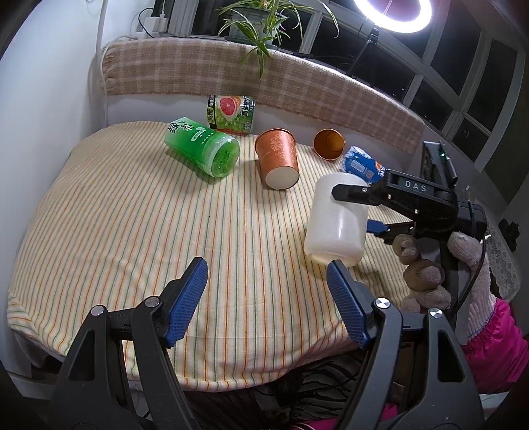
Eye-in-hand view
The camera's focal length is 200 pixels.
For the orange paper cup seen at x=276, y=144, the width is 5.6 centimeters.
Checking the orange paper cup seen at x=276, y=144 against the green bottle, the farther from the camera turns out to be the orange paper cup.
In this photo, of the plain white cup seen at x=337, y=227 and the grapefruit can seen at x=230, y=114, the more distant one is the grapefruit can.
